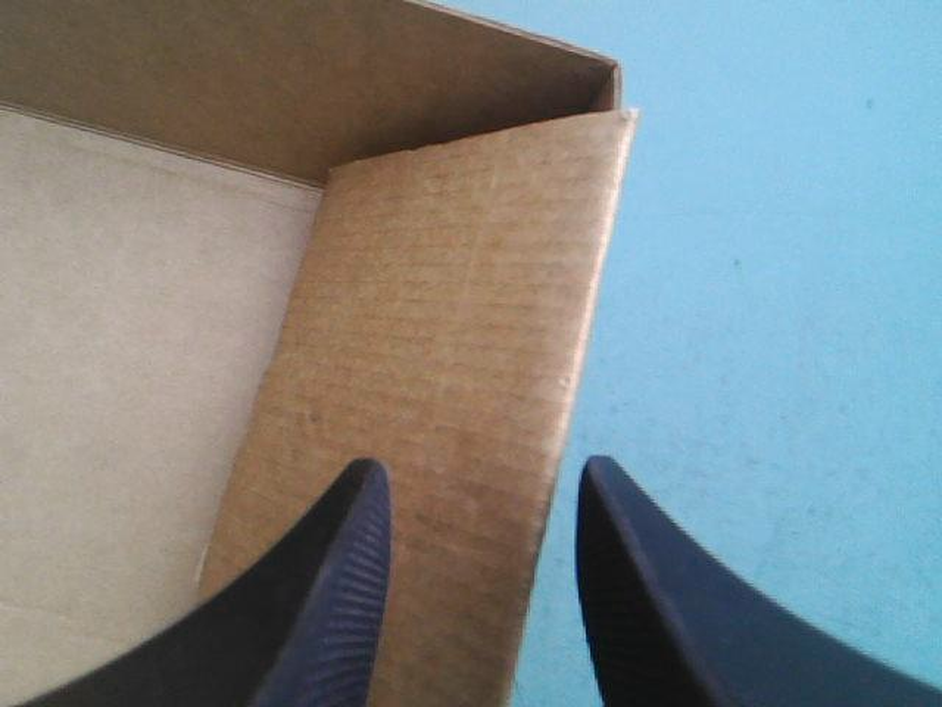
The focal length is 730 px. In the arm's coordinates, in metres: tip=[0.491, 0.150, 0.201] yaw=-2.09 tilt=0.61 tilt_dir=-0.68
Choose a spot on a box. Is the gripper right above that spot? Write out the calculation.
Box: at (203, 354)
Spot straight below the gripper: (474, 510)
Offset right in the picture ≈ -0.073 m
Offset up in the picture ≈ 0.045 m
Picture right, in the arm's axes = (cos(yaw), sin(yaw)) = (cos(-2.09), sin(-2.09)) = (-0.496, -0.868)
Picture up, in the arm's axes = (-sin(yaw), cos(yaw)) = (0.868, -0.496)
Move = offset right · picture right + offset up · picture up = -0.073 · (-0.496, -0.868) + 0.045 · (0.868, -0.496) = (0.075, 0.041) m
Goal = tip + move = (0.491, 0.150) + (0.075, 0.041) = (0.566, 0.191) m
Distance to move = √(0.075² + 0.041²) = 0.085 m
Lined up (within 0.02 m)? 0.085 ≥ 0.02, so no
